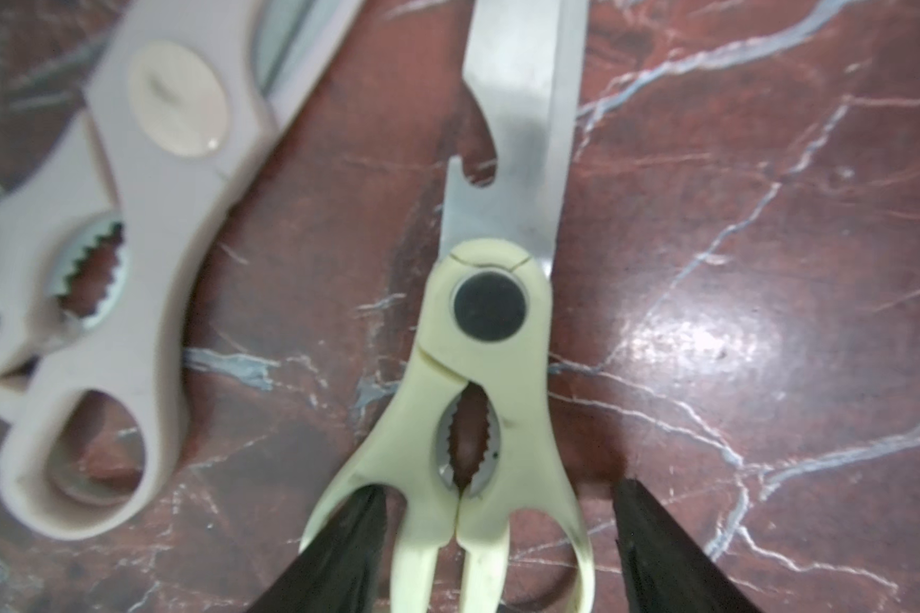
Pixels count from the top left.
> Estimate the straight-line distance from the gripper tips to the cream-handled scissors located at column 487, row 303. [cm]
5.5 cm.
